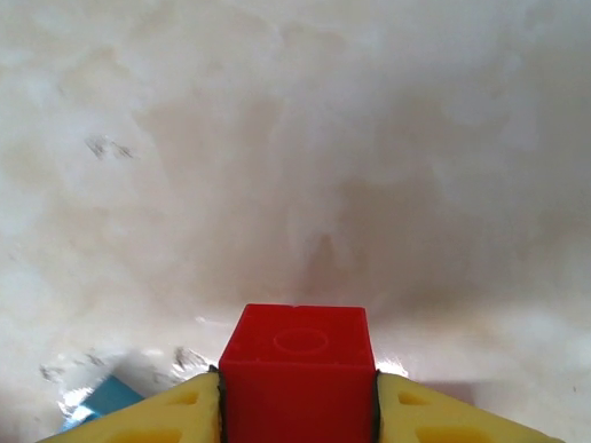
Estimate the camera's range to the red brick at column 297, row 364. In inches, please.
Somewhere near 3in.
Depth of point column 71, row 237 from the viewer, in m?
The depth is 0.15m.
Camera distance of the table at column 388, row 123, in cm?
Maybe 14cm.
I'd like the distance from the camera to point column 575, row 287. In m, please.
I'd estimate 0.14m.
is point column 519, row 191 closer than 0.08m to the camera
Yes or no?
no
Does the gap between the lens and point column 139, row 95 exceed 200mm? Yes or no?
no
